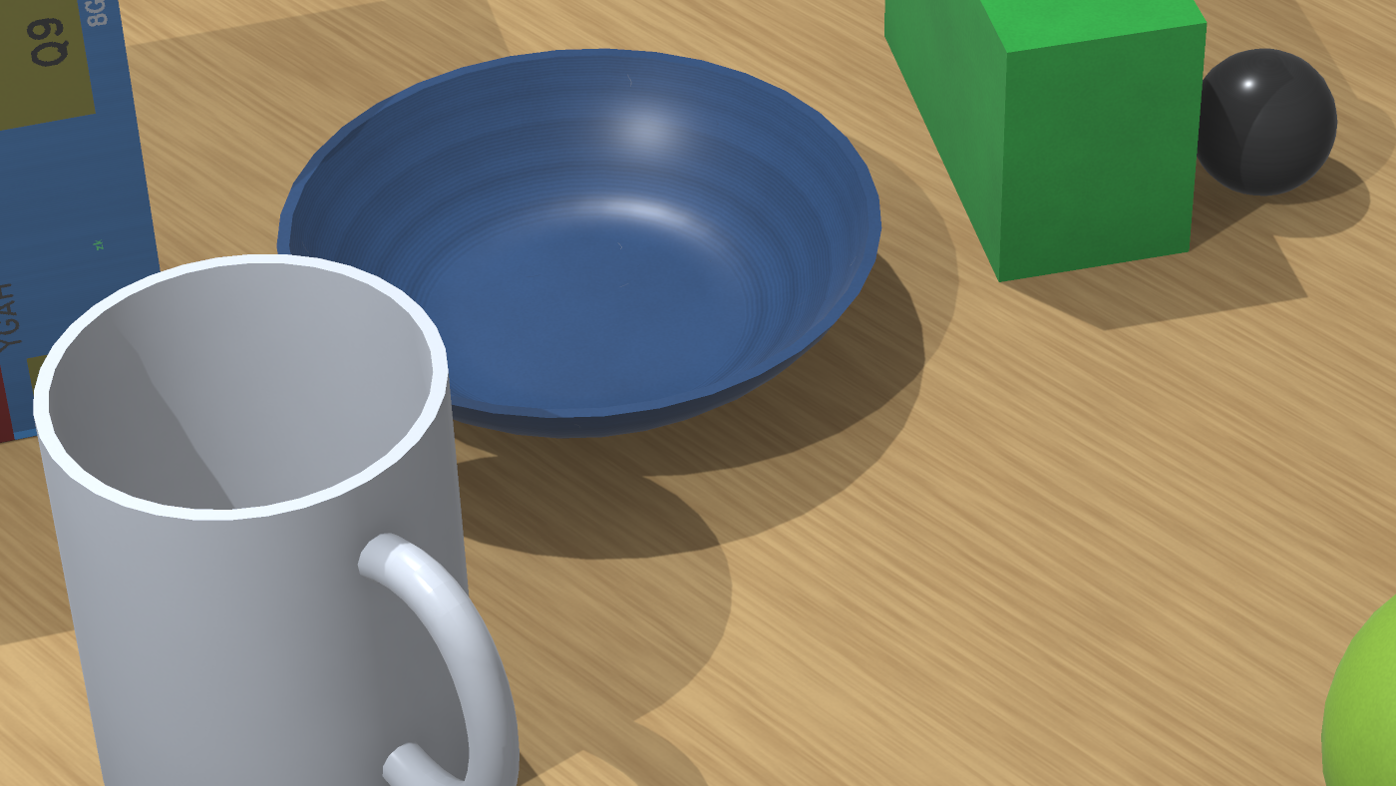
<question>If I'm looking through this camera, how far away is the ball @ [1264, 122]?</question>
<answer>888 mm.</answer>
<question>Distance, the mug @ [279, 589] to point [971, 764]?</question>
<answer>163 mm.</answer>
<question>How far is the bowl @ [597, 231] from where the picture was taken?</question>
<answer>903 mm.</answer>
